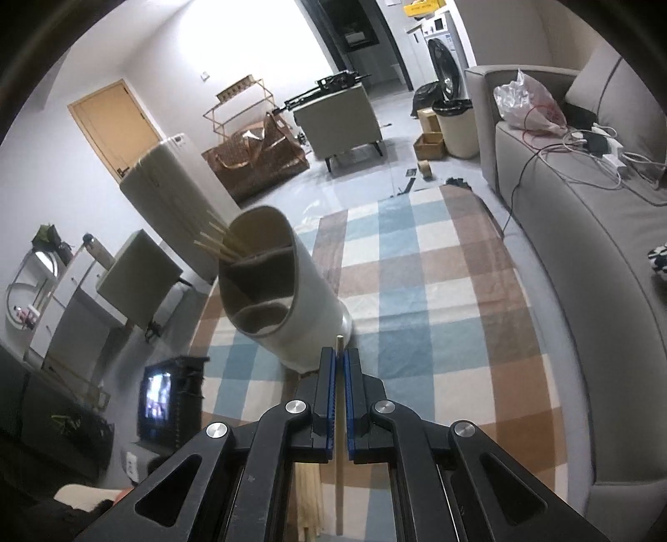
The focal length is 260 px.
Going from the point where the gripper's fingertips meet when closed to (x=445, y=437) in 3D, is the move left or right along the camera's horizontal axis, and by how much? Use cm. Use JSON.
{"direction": "right", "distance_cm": 3.2}

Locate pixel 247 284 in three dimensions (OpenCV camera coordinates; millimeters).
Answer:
(-107, -6, 285)

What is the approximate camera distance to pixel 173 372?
0.169 m

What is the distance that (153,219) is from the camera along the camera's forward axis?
87.4 centimetres

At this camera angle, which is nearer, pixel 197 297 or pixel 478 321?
pixel 478 321

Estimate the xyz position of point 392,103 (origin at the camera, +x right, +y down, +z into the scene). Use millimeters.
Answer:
(566, -2035, 2237)

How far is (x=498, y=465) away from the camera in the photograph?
4.8 centimetres

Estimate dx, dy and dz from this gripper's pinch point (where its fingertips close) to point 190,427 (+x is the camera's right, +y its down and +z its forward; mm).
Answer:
(-117, 70, 23)

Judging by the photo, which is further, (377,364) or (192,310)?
(192,310)

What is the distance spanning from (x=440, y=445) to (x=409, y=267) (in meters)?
0.316

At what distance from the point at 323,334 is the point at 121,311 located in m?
1.334

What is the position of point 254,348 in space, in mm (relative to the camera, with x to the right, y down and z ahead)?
(-134, 93, 381)

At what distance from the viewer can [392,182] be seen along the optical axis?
3.893 feet

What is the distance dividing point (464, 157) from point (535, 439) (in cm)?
132.1

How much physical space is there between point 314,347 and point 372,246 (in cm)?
21.2

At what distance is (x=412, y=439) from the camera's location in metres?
0.063

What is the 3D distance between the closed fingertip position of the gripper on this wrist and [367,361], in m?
0.179

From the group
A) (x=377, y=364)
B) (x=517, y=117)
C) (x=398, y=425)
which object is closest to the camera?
(x=398, y=425)

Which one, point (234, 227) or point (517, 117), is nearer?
point (234, 227)

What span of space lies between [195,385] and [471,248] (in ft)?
1.230

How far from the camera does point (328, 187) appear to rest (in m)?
1.415

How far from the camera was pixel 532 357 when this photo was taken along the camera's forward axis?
21.4cm

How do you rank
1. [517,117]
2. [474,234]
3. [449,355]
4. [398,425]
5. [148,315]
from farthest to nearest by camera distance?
[148,315], [517,117], [474,234], [449,355], [398,425]

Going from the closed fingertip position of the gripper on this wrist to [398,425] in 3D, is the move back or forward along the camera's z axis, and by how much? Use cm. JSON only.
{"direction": "back", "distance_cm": 6.0}

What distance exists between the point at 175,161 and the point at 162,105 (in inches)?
93.94

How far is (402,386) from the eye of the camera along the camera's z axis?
0.861ft

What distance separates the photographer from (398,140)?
1508mm
